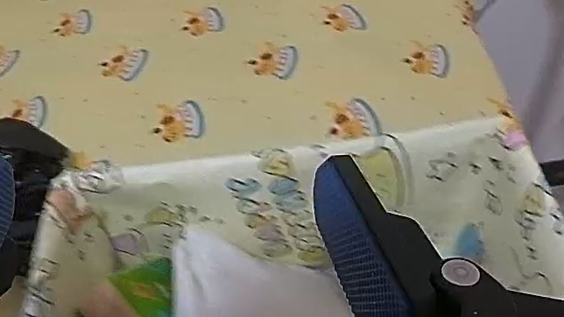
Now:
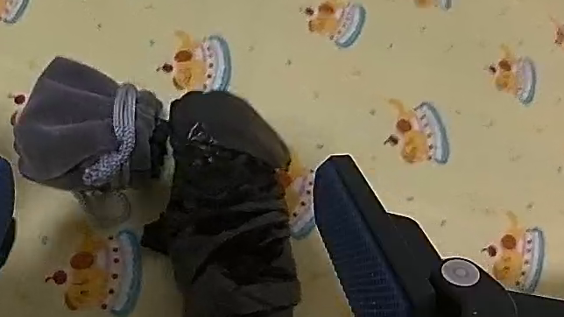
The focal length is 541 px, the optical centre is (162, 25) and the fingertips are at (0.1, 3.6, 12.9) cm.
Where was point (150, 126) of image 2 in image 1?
out of view
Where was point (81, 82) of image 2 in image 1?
out of view
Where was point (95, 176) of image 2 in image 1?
out of view
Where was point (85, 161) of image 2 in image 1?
out of view
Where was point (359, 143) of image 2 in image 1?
[131, 139]
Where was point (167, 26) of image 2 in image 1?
[8, 98]
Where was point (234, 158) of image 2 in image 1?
[14, 153]
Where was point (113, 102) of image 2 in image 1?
out of view
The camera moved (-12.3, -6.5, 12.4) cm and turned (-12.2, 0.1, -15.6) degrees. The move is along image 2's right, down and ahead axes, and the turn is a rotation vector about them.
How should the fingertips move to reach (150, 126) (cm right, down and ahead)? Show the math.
Match in image 1: out of view, so can't triangulate
Depth by eye ≈ 20.4 cm
Right of the camera = (x - centre x) × depth / focal length = (150 - 162) × 20.4 / 541 = -0.5 cm
Down from the camera = (y - centre y) × depth / focal length = (126 - 25) × 20.4 / 541 = 3.8 cm
Offset = (right, down, depth) - fingertips = (-0.5, 3.8, 20.4) - (0.1, 3.6, 12.9) = (-0.6, 0.2, 7.5) cm
Between the fingers? no
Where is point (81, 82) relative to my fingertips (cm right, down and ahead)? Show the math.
Match in image 1: out of view, so can't triangulate
Depth by eye ≈ 21.4 cm
Right of the camera = (x - centre x) × depth / focal length = (81 - 162) × 21.4 / 541 = -3.2 cm
Down from the camera = (y - centre y) × depth / focal length = (82 - 25) × 21.4 / 541 = 2.3 cm
Offset = (right, down, depth) - fingertips = (-3.2, 2.3, 21.4) - (0.1, 3.6, 12.9) = (-3.3, -1.3, 8.5) cm
Between the fingers? no
